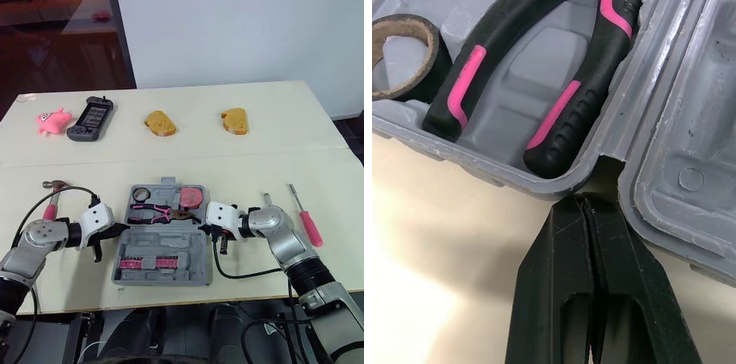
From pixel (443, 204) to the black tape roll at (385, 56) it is 7.3 cm.
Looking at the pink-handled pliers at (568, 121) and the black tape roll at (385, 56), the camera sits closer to the pink-handled pliers.
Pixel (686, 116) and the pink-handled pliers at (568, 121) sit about 4.0 cm from each other.
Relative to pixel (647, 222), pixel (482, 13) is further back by 4.5 cm.
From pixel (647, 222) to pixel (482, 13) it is 11.0 cm.
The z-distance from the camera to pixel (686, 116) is 10.2 cm.
